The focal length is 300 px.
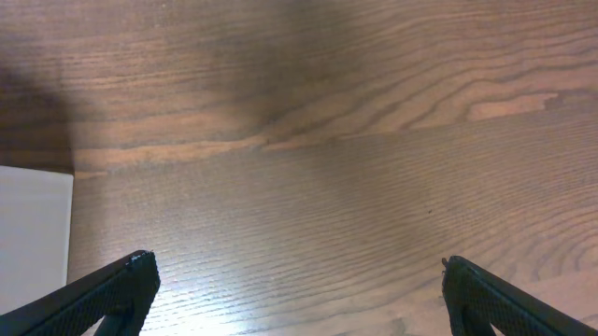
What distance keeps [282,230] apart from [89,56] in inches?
9.42

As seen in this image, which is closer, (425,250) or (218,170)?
(218,170)

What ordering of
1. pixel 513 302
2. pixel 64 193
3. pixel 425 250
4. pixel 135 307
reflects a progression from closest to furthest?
pixel 513 302 → pixel 135 307 → pixel 64 193 → pixel 425 250

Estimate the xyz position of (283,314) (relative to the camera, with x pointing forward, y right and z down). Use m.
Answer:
(0.277, -0.012, 0.135)

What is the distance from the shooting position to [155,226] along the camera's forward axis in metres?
0.268

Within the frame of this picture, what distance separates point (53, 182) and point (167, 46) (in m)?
0.157

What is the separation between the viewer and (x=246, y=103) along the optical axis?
0.961 ft

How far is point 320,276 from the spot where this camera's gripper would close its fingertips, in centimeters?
20.5

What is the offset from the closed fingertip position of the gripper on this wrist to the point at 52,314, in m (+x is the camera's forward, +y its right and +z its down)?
(-0.034, -0.049, -0.005)

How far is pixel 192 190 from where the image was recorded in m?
0.276

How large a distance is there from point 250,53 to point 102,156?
167 millimetres

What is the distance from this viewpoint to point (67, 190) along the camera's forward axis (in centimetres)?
25.9

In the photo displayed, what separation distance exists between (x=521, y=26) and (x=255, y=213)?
37.6cm

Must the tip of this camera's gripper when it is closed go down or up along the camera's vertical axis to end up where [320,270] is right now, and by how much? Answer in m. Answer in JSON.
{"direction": "down", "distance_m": 0.063}

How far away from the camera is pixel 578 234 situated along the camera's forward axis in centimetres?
33.6

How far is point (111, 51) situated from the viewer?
27.9 cm

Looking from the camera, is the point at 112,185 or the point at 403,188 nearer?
the point at 112,185

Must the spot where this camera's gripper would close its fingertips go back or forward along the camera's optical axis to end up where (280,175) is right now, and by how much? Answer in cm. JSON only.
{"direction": "forward", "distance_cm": 19.6}

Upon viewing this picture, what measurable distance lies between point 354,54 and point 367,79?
30mm

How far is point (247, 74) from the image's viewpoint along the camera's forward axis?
0.972ft

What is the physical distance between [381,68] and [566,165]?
0.243 m

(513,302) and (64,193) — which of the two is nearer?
(513,302)

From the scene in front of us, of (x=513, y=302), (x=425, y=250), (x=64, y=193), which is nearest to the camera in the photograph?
(x=513, y=302)

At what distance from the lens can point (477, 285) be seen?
0.252ft

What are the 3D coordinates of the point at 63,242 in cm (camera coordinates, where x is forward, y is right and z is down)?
(25.5, -19.8, 6.4)

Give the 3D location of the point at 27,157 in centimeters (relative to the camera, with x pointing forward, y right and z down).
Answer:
(25.8, -23.1, -0.8)

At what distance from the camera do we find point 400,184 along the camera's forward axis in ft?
1.013
